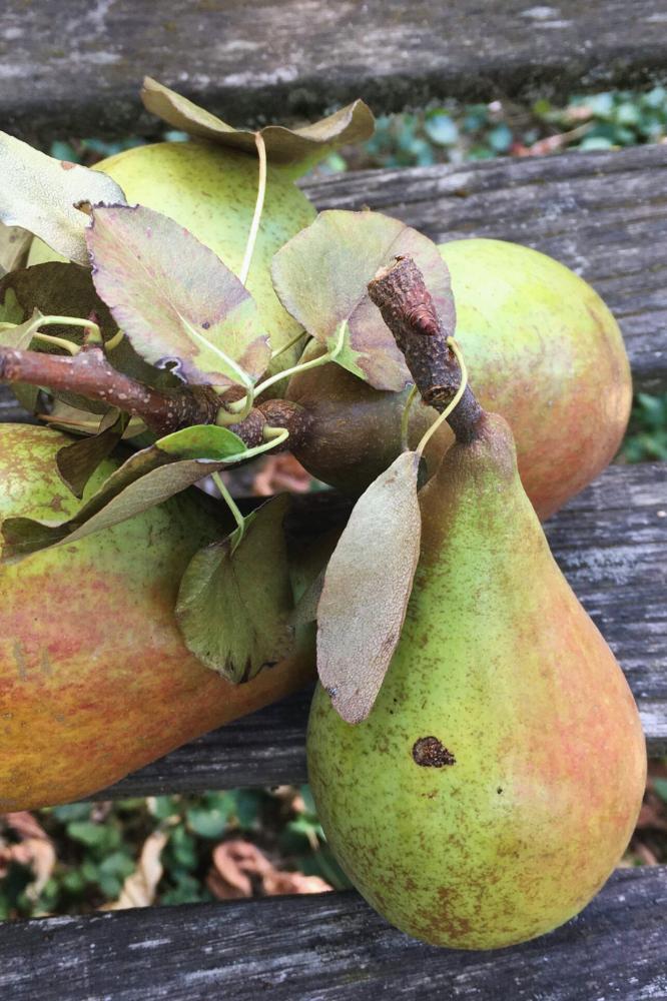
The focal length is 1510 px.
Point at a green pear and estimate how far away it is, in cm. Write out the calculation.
Location: (484, 730)
Endpoints: (472, 946), (500, 417)
Size in pixels = sqrt((500 - 472)^2 + (946 - 417)^2) = 530 px
Actual size: about 11.0 cm
Distance = focal length * actual size / size in pixels = 1510 * 11.0 / 530 = 31.3 cm
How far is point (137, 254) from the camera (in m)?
0.282
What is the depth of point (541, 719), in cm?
31.0
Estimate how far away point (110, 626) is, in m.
0.313
